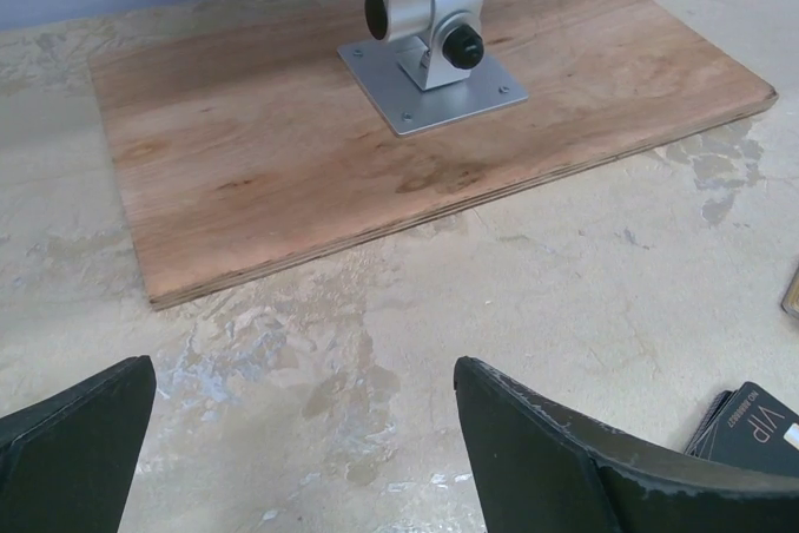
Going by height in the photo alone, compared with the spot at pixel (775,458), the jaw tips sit higher.
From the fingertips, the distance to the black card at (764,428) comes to 220 mm.
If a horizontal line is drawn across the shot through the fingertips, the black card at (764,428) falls below it.
